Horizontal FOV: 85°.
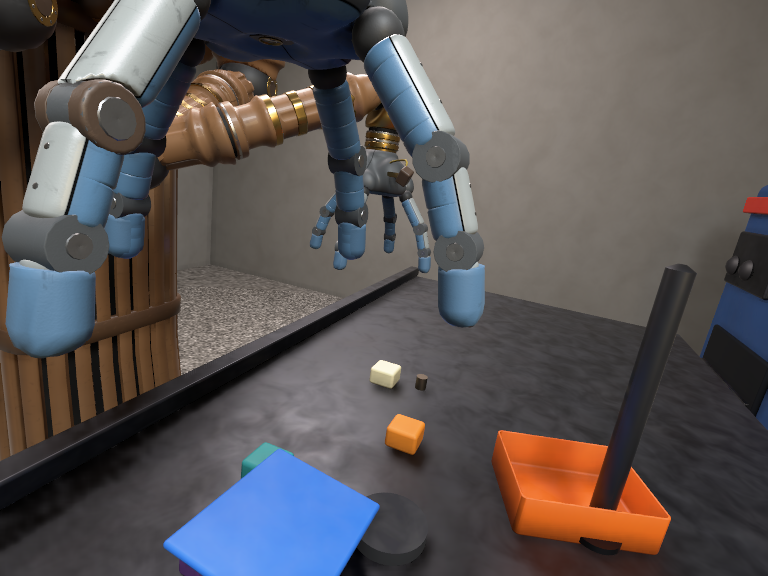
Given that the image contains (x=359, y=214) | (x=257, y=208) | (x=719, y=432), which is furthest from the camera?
(x=257, y=208)

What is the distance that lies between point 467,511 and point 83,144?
56.3 centimetres

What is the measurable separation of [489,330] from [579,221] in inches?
98.63

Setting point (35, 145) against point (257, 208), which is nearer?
point (35, 145)

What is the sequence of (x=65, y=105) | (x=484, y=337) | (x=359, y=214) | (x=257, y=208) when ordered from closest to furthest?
(x=65, y=105) → (x=359, y=214) → (x=484, y=337) → (x=257, y=208)

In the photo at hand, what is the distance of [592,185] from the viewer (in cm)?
324.6

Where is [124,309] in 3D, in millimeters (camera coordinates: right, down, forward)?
(-557, 46, 906)

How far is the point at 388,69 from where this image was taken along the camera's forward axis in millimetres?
178

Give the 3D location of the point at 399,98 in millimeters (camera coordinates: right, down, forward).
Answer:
(7, -80, 179)

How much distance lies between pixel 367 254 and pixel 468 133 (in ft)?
4.601

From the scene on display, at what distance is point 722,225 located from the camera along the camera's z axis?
2.997m

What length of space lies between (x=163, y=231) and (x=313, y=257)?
3.333 metres

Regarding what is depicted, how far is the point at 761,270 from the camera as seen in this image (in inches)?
82.06

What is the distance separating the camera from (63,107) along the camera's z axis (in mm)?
125

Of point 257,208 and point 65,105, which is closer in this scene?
point 65,105

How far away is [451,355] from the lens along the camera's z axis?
1.023 m

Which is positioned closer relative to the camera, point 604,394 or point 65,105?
point 65,105

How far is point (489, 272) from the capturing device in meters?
3.662

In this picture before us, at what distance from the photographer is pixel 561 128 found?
3.249m

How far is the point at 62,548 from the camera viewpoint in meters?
0.417

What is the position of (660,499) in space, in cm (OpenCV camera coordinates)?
(40.3, 30.8, 61.4)

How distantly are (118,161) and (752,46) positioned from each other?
12.892ft

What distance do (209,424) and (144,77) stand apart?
23.63 inches
